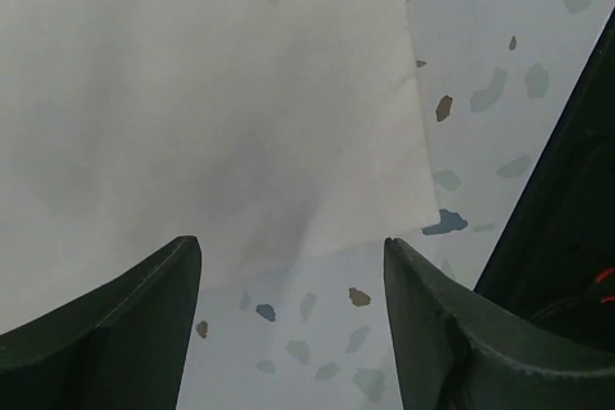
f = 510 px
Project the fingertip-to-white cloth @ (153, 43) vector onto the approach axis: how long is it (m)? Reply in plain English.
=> Around 0.061 m forward.
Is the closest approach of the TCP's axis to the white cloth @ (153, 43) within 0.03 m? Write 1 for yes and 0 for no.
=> 0
